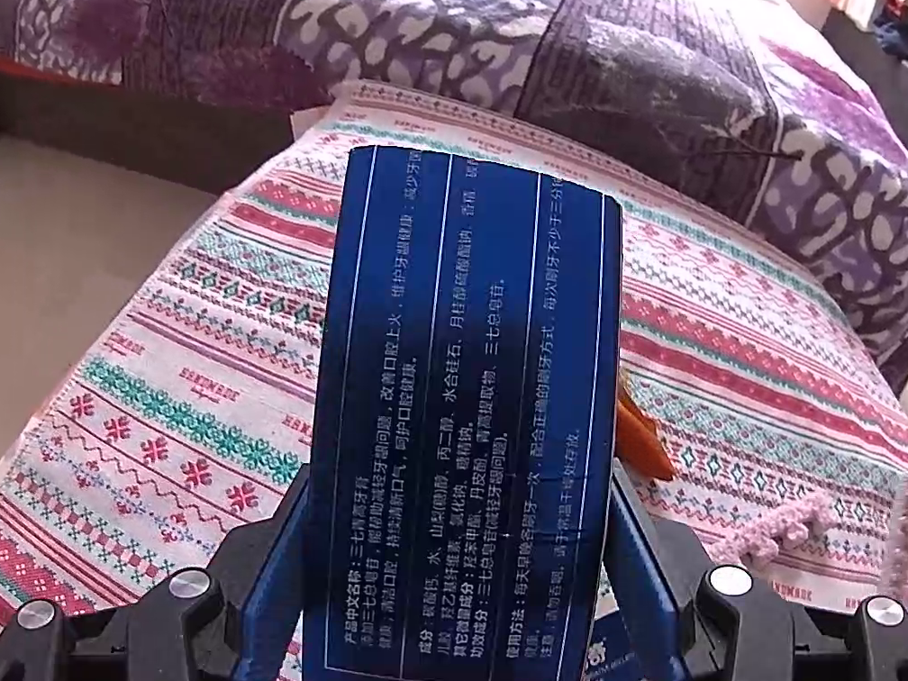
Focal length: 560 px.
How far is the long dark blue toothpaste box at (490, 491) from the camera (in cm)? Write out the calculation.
True size ≈ 5.5 cm
Endpoints: (312, 477), (607, 501)
Size in pixels = √((607 - 312)² + (501 - 477)²) = 296 px
Depth = focal length · true size / size in pixels = 560 · 5.5 / 296 = 10.4 cm
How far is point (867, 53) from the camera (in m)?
1.35
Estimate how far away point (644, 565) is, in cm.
8.1
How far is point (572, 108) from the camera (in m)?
0.51
